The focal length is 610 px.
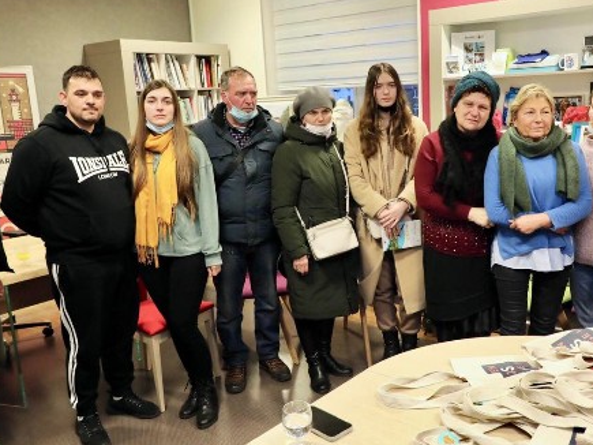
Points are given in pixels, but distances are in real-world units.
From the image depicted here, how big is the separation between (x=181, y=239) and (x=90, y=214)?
38cm

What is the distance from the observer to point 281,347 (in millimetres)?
3564

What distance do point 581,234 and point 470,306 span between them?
1.81ft

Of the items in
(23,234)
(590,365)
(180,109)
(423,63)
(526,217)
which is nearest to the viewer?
(590,365)

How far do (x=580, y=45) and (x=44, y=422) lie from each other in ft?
12.5

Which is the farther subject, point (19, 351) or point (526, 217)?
point (19, 351)

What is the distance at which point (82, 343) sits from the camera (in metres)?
2.53

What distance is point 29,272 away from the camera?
2837 mm

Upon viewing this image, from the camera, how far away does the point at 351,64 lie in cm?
525

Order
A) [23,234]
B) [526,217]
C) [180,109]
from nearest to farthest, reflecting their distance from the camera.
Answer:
[526,217] → [180,109] → [23,234]

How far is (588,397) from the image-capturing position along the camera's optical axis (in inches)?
43.7

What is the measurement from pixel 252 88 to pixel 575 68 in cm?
223

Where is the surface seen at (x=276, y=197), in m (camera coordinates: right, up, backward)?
(-0.09, 0.11, -2.73)

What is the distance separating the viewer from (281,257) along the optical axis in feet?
9.75

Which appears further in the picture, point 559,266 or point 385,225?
point 385,225

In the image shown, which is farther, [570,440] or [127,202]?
[127,202]

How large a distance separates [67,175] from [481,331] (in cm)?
183

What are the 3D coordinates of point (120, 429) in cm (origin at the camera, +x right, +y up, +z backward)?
(-78, -92, -278)

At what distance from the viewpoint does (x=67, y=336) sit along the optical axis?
101 inches

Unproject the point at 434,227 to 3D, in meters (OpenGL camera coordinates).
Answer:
(0.60, -0.02, -2.60)

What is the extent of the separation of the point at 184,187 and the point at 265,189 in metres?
0.40

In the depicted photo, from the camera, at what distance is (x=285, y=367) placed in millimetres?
3144

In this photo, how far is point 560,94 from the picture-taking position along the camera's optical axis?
13.2 feet
